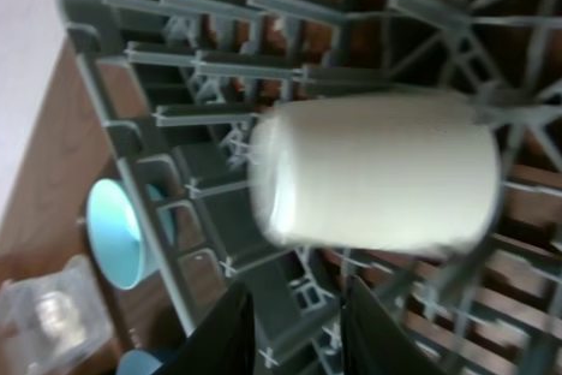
1. Straight-line distance, gripper fingertips to the small bowl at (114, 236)? Tell me briefly.
Distance from the fingertips to the small bowl: 42.7 cm.
2. Compute the lateral displacement of the white cup from the center of the fingertips. Answer in a sentence.
The lateral offset of the white cup from the gripper fingertips is 3.3 cm to the right.
3. Going 13 cm along the direction the fingers point: short of the white cup still?
no
4. vertical offset of the white cup from the tool axis in the gripper's frame? Answer in a sentence.
In the tool frame, the up-or-down offset from the tool line to the white cup is 0.8 cm up.
